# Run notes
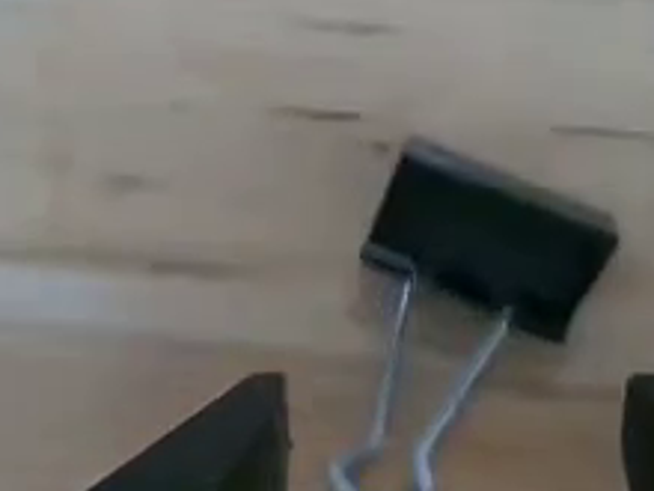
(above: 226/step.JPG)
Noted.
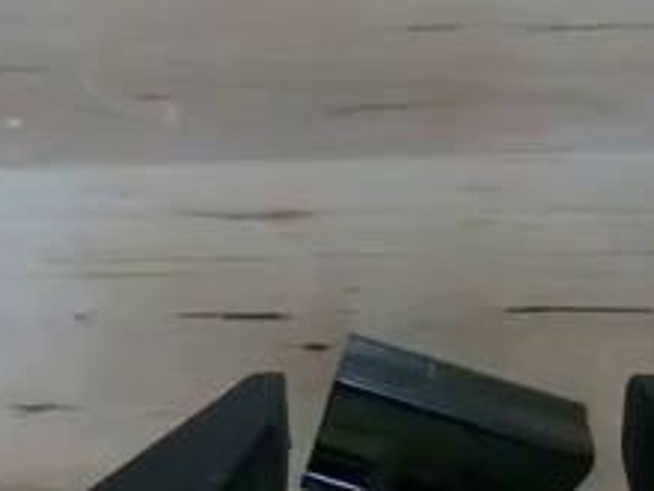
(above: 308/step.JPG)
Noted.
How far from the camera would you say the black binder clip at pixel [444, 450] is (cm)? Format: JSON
{"result_cm": 12.1}
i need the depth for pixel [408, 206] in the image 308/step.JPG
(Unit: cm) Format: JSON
{"result_cm": 12.6}
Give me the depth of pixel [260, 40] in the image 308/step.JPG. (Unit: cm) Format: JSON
{"result_cm": 12.5}
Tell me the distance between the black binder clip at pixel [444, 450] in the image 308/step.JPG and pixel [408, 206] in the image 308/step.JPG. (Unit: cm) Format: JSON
{"result_cm": 3.2}
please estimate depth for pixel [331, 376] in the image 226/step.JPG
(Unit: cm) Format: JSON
{"result_cm": 14.9}
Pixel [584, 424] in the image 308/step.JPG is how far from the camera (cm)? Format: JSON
{"result_cm": 12.3}
